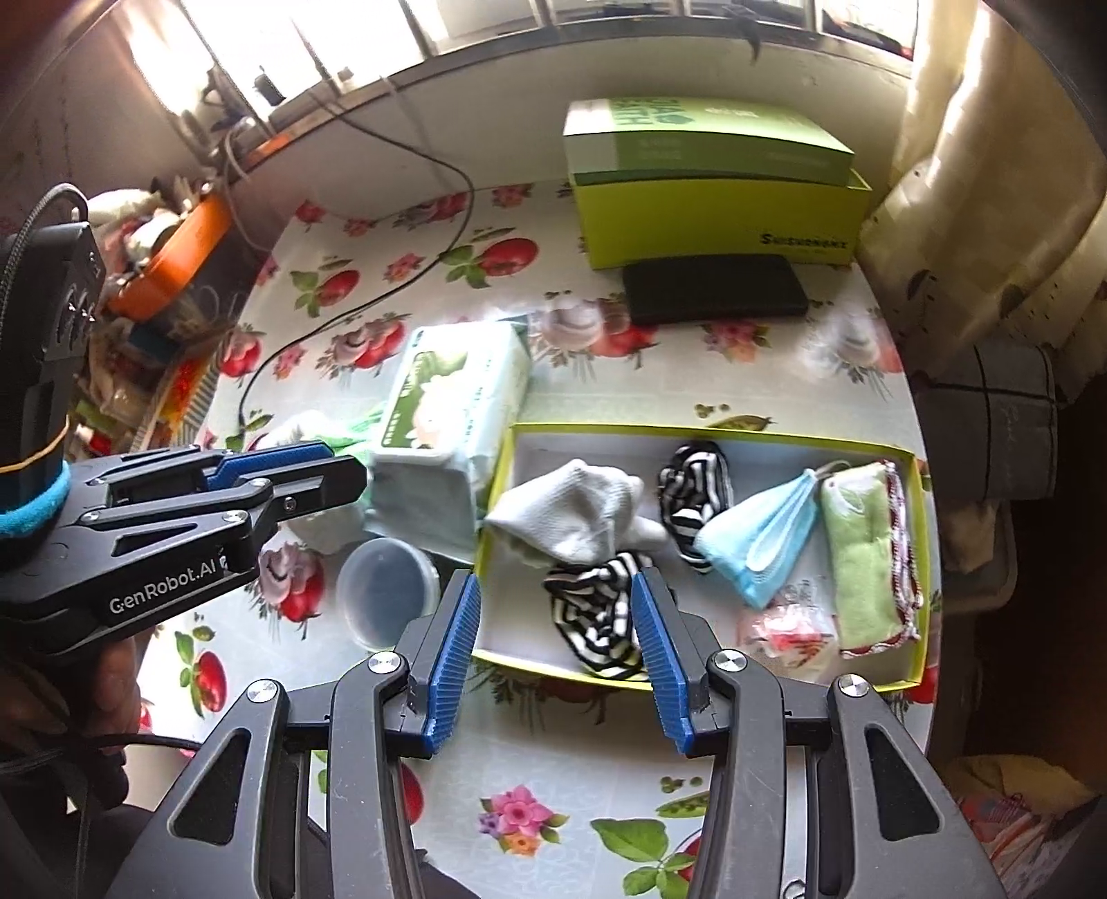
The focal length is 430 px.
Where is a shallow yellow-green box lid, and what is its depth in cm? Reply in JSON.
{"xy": [698, 433], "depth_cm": 25.4}
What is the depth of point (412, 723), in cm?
6.3
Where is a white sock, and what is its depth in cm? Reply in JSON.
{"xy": [573, 509], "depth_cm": 23.4}
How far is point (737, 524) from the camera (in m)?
0.223
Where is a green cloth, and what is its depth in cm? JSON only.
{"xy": [864, 547], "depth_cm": 20.0}
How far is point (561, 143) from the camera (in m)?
0.401
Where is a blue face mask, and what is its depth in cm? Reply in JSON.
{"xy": [767, 536], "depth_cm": 21.0}
